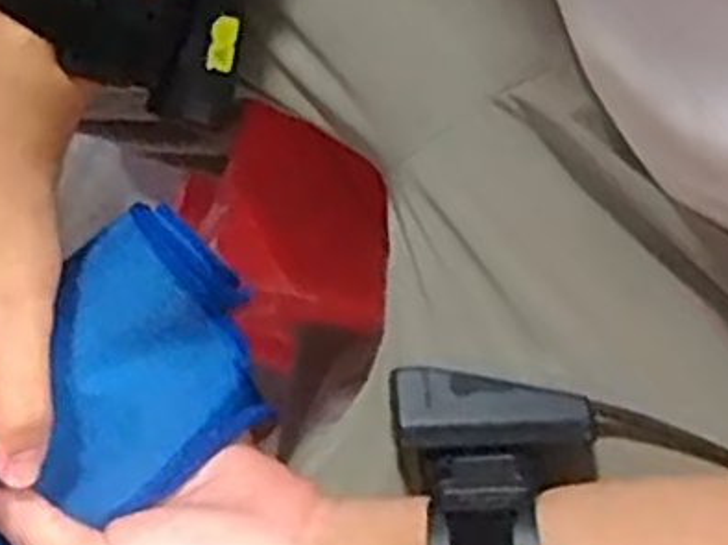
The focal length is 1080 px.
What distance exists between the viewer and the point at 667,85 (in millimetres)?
368

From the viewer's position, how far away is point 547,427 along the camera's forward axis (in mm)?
404

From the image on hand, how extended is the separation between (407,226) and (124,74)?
0.432ft

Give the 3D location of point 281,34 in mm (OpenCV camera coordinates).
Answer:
(-33, -96, 428)

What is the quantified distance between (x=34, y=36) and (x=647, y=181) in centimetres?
23.3

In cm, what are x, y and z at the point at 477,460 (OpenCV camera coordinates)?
(3.8, 6.4, 39.9)

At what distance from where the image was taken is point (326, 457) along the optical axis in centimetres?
48.6

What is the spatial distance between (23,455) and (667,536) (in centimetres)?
21.1

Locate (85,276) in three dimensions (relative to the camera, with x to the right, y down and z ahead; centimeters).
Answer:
(-10.6, 0.1, 40.4)

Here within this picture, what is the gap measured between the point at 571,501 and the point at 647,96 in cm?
14.1

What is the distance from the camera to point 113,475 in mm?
395

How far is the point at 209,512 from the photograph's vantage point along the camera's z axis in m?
0.38

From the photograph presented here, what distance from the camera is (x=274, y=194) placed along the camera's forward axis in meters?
0.58

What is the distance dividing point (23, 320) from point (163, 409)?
0.224ft

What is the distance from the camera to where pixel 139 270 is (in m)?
0.41

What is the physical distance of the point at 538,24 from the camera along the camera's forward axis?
1.357 feet

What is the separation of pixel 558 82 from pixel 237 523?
0.20m

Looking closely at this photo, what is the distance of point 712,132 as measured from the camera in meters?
0.36
